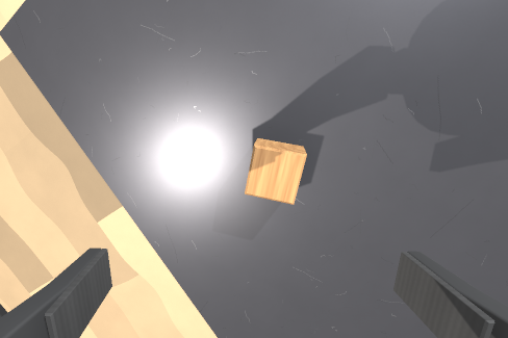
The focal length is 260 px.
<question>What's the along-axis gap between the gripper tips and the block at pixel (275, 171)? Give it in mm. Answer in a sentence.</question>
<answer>Along the gripper's pointing direction, the block at pixel (275, 171) lies ahead of the fingertips by 73 millimetres.</answer>
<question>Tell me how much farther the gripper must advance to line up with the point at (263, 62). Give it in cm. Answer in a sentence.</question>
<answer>The forward distance from the fingertips along the tool axis to the point at (263, 62) is 10.3 centimetres.</answer>
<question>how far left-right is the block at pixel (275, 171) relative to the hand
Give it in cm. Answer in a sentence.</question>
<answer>Measured left/right from the fingertips, the block at pixel (275, 171) sits 2.1 centimetres to the right.</answer>
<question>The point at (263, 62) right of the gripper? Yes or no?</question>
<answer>Yes.</answer>
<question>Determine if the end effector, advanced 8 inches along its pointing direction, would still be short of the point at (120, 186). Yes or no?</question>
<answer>No.</answer>
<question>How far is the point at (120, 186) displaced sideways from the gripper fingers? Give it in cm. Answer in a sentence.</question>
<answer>In the left-right direction, the point at (120, 186) is displaced from the claw by 10.0 centimetres to the left.</answer>
